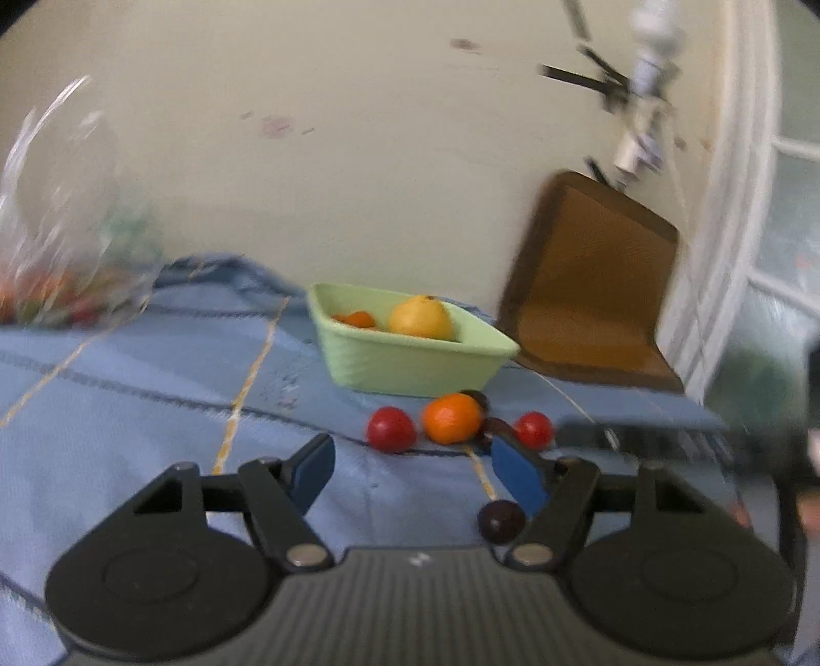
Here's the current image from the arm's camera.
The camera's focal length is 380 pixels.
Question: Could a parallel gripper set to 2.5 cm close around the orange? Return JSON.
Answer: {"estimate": false}

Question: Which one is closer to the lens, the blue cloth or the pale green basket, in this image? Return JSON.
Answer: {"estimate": "blue cloth"}

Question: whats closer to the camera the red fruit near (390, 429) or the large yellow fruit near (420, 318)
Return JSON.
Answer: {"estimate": "red fruit"}

